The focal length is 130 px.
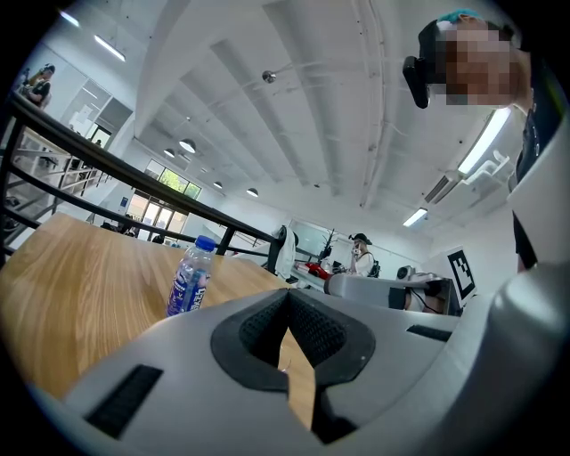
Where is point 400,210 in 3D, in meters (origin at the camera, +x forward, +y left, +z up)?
(3.796, -3.913, 0.508)

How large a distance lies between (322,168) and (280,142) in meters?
1.647

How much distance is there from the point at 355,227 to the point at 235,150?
18.849ft

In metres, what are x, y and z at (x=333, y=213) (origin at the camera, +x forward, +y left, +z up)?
(5.287, -1.929, 0.495)

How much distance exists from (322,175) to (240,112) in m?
3.376

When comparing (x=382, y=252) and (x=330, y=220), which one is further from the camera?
(x=330, y=220)

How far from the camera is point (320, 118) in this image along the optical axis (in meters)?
2.476

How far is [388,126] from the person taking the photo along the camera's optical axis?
5.607 ft

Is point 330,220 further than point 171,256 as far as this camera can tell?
Yes

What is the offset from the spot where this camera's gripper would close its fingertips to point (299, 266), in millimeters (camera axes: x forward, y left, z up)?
(1733, -184, -529)

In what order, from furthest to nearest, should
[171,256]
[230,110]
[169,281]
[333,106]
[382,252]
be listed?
[382,252] → [230,110] → [333,106] → [171,256] → [169,281]

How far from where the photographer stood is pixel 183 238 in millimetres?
737

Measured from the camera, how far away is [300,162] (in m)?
4.636

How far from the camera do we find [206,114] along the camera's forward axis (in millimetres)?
3177

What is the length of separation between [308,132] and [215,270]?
12.569 ft

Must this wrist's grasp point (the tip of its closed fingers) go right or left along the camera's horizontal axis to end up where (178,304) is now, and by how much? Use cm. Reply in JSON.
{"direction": "left", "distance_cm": 22.8}

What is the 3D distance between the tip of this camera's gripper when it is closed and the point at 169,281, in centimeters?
46.2

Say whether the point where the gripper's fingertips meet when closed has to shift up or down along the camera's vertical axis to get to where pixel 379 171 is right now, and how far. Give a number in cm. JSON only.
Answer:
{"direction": "up", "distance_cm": 139.3}

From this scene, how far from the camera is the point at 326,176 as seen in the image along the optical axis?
15.277 feet

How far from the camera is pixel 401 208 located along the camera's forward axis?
3.689 metres

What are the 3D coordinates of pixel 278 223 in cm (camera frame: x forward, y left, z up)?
(600.4, 34.5, 6.6)

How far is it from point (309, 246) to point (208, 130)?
600.1 centimetres

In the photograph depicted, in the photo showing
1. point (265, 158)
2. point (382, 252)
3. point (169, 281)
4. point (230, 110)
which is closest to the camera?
point (169, 281)

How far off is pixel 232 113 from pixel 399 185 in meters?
5.215

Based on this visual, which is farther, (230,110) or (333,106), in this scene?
(230,110)

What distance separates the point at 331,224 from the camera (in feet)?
17.087

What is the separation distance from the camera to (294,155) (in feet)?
14.422
